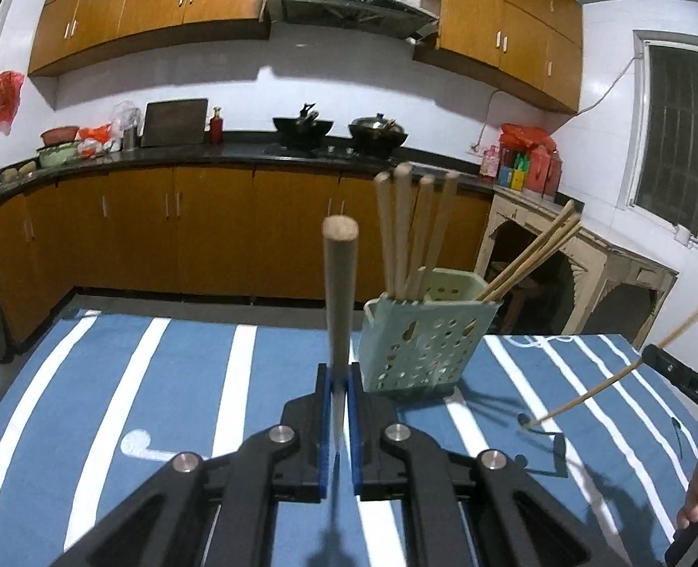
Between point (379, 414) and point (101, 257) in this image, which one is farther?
point (101, 257)

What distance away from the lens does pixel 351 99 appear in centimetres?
164.3

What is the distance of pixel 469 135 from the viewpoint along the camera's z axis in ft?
5.998

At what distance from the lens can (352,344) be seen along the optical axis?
0.426 meters

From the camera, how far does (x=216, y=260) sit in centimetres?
141.9

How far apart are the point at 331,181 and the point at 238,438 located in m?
1.226

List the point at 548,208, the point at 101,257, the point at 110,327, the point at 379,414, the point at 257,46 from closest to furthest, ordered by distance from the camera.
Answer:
the point at 379,414
the point at 110,327
the point at 548,208
the point at 101,257
the point at 257,46

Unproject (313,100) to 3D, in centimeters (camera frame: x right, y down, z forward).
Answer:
(-20.1, -109.2, 161.5)

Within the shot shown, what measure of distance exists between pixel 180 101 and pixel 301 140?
34.26 inches

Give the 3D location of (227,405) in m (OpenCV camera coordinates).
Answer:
(-0.129, 0.130, 0.296)

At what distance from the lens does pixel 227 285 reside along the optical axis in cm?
149.6

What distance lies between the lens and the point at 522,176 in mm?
1757

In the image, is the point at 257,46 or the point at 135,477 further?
the point at 257,46

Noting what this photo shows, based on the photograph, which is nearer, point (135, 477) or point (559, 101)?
point (135, 477)

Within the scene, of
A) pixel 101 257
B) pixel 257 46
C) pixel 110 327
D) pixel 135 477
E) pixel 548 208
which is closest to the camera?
pixel 135 477

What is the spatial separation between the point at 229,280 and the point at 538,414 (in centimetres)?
144.5

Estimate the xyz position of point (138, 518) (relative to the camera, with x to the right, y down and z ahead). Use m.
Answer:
(-0.044, 0.049, 0.039)

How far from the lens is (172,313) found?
54.81 inches

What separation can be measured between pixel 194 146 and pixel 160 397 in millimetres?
1594

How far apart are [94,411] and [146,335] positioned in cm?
14.3

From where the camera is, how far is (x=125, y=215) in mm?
1206

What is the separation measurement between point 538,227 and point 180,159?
1.547 meters

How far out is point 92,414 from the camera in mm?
227
